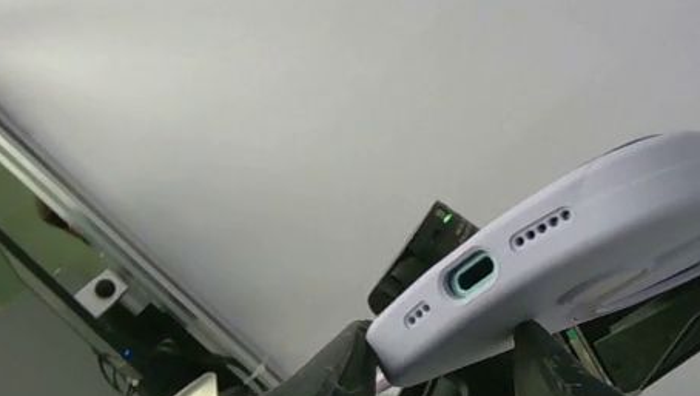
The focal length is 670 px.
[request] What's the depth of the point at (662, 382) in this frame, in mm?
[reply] 703
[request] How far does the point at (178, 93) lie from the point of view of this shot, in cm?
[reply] 75.9
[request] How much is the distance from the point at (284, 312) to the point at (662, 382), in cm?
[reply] 45.4
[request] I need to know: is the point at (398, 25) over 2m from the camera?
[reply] Nope
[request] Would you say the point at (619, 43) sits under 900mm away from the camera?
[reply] Yep
